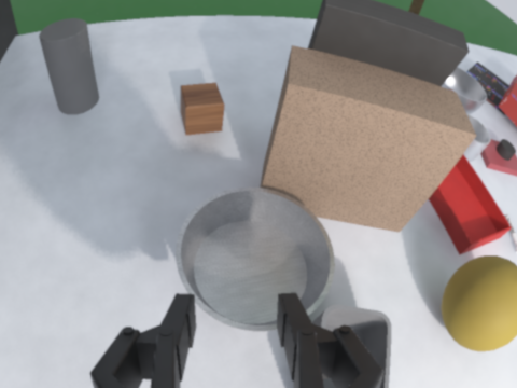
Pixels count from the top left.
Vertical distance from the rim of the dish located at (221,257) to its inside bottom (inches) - 1 inch
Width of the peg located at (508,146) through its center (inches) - 1 inch
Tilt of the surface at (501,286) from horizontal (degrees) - 25 degrees
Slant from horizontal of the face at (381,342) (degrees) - 89 degrees
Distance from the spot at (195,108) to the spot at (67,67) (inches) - 5 inches
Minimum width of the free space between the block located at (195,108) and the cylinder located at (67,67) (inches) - 3 inches
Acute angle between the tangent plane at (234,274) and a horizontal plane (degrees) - 0 degrees
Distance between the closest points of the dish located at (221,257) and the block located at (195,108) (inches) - 3 inches
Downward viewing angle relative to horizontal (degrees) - 52 degrees
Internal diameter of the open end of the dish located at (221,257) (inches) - 4 inches
